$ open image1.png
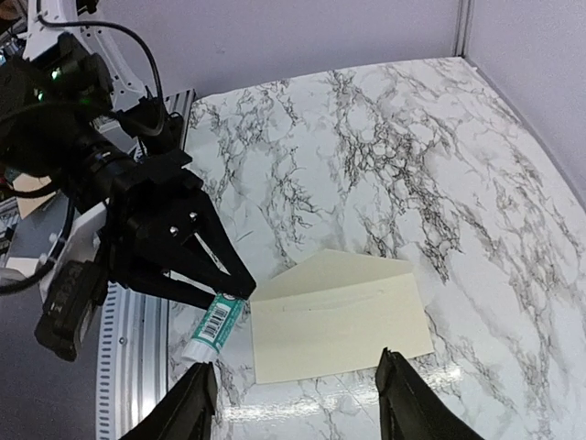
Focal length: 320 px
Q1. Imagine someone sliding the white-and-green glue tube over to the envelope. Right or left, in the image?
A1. right

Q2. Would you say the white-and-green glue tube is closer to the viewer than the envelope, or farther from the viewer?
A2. closer

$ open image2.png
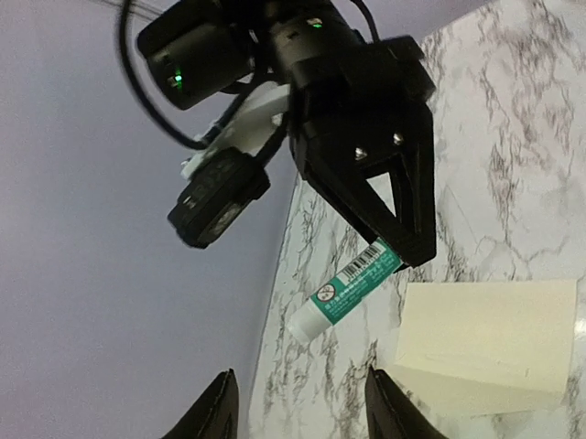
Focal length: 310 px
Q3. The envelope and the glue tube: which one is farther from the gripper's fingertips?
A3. the envelope

